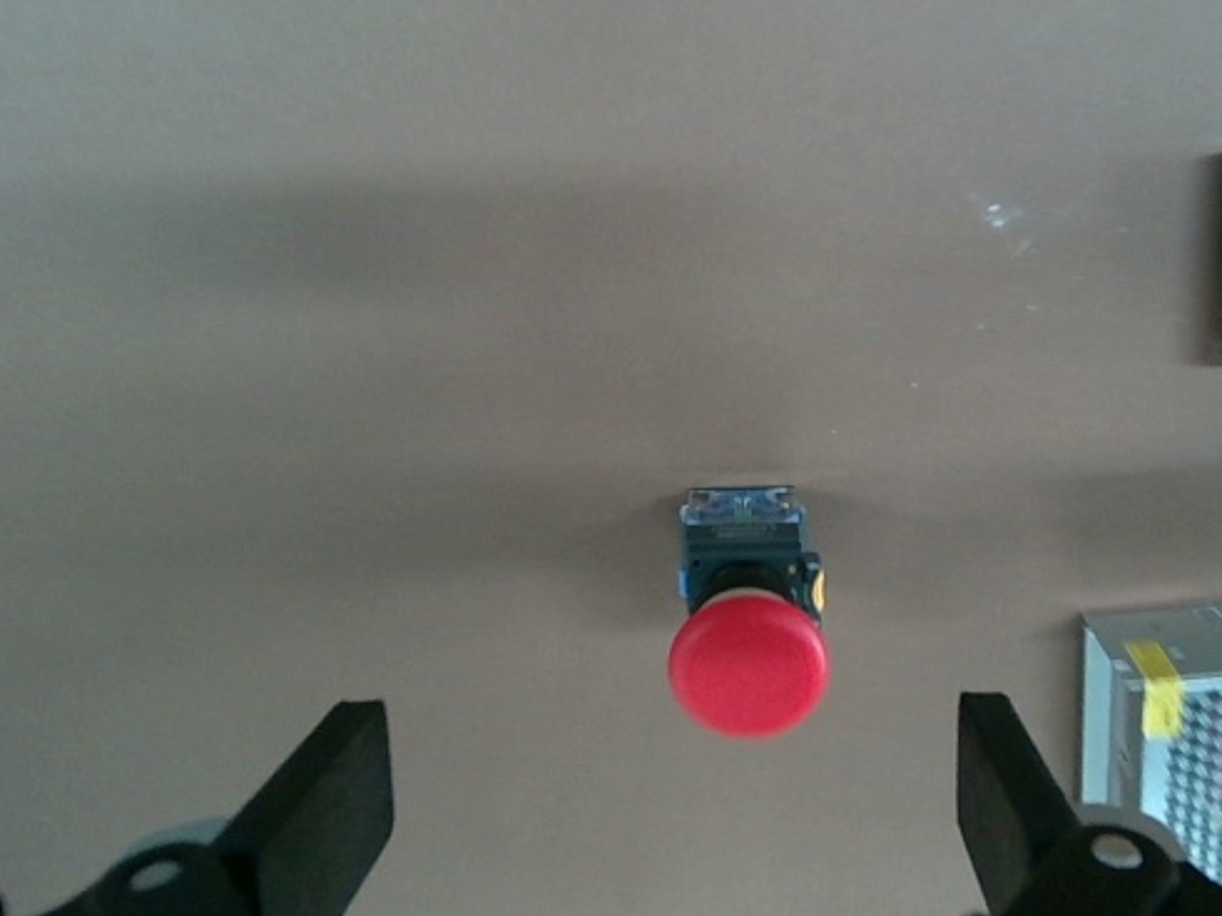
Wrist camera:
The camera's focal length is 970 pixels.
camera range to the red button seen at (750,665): 22.9 cm
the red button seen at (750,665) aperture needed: 3.7 cm
